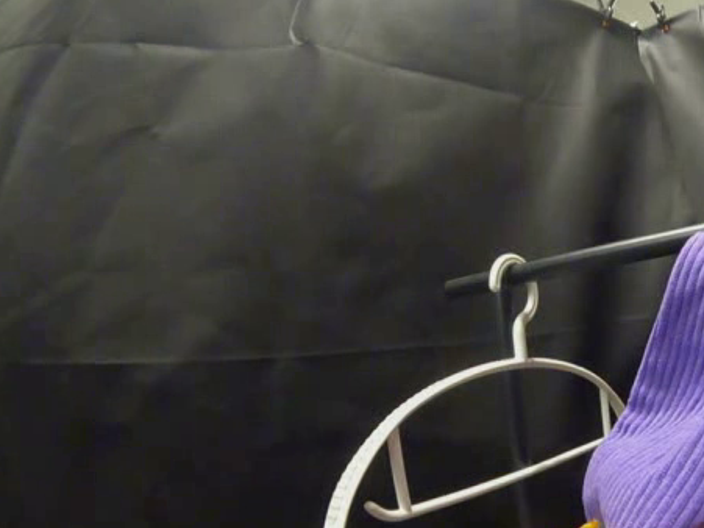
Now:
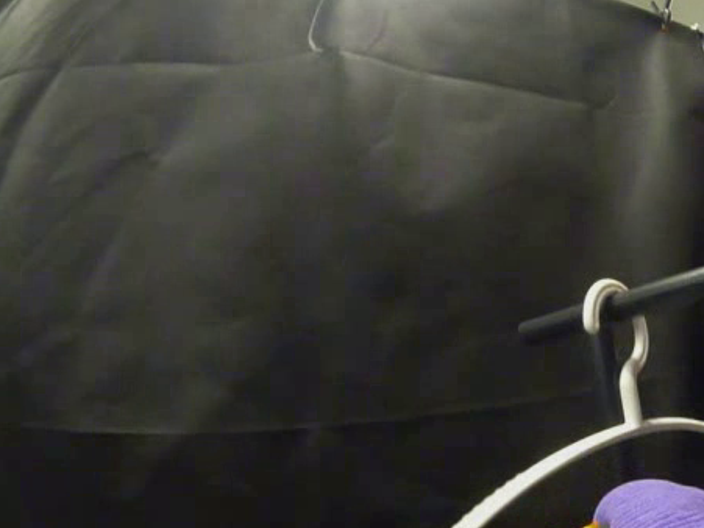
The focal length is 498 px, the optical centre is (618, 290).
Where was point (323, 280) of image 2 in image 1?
[296, 241]
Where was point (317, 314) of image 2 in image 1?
[290, 268]
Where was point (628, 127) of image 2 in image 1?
[553, 119]
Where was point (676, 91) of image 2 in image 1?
[603, 87]
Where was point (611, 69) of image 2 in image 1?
[547, 65]
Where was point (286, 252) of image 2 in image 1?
[267, 217]
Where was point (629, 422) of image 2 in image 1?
[514, 358]
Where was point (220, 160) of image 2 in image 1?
[214, 137]
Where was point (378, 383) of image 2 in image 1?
[334, 324]
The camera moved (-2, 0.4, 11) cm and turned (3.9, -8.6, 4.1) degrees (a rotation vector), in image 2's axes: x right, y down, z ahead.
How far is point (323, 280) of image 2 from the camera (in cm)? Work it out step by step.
In image 1: (296, 241)
Lens distortion: too large to triangulate
Depth by eye ≈ 31.7 cm
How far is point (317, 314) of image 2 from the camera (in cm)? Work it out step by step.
In image 1: (290, 268)
Lens distortion: too large to triangulate
Depth by eye ≈ 30.7 cm
